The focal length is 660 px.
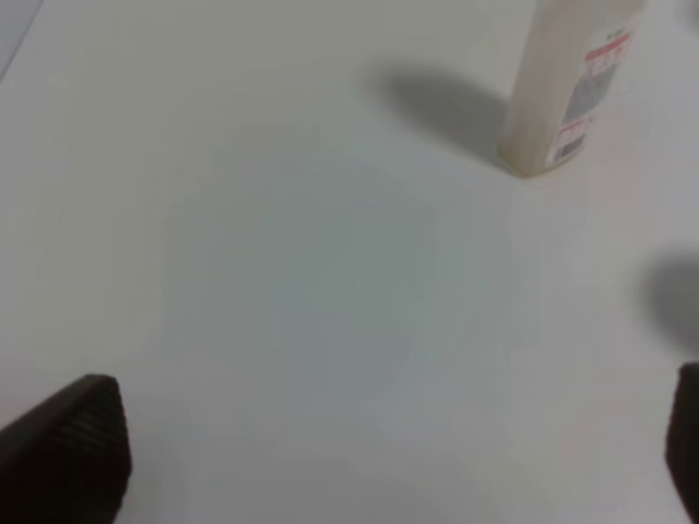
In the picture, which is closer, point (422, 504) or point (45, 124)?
point (422, 504)

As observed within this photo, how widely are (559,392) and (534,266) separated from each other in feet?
0.285

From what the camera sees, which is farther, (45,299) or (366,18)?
(366,18)

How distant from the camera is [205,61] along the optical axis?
0.529m

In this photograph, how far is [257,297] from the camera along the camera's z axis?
393 mm

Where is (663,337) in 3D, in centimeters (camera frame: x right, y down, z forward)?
(18.0, 4.2, 39.1)

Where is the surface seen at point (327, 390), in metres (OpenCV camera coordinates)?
(-0.016, 0.067, 0.358)

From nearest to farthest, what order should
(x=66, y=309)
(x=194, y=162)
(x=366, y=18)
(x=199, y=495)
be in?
(x=199, y=495) → (x=66, y=309) → (x=194, y=162) → (x=366, y=18)

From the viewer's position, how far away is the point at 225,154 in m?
0.466

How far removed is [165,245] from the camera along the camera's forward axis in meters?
0.414

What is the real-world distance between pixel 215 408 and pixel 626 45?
0.318 m

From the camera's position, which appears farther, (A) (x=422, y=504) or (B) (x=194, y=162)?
(B) (x=194, y=162)

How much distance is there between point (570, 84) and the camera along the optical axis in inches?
15.65

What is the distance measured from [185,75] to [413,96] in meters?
0.178

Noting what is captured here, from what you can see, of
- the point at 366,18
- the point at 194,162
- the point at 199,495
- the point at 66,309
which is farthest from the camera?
the point at 366,18

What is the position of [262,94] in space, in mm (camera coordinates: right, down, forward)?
(-71, -131, 508)

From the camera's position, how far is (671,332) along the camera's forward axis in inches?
15.51

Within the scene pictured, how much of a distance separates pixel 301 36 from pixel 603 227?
0.952ft

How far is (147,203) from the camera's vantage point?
43.5cm

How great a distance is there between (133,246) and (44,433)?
1.081 ft

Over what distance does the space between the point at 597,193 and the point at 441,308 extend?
0.503 ft

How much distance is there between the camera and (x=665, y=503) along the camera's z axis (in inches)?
13.00

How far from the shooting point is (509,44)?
1.854ft
